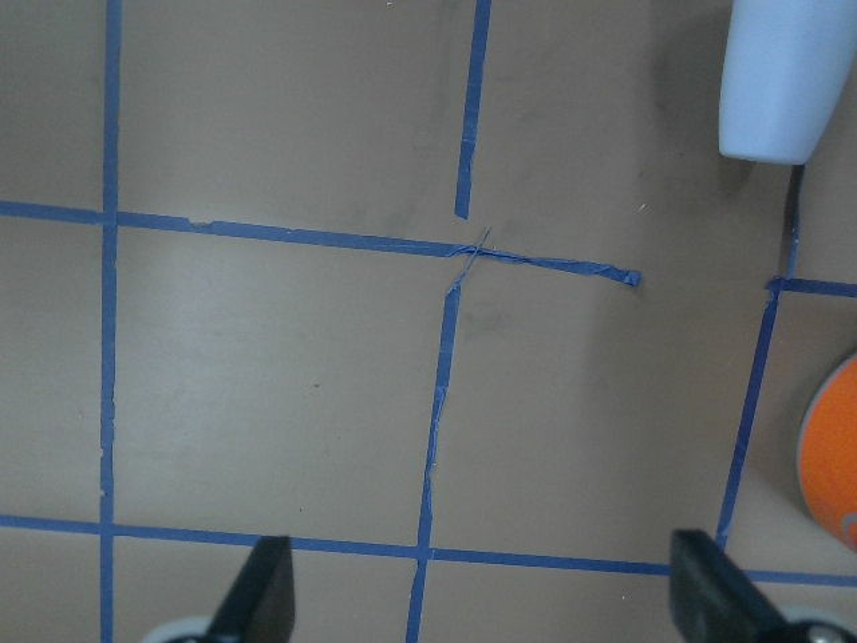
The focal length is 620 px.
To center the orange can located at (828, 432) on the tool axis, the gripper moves 26.3 centimetres right and 4.6 centimetres down.
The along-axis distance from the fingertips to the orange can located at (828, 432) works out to 27.2 centimetres.
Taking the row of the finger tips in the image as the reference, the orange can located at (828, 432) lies above it.
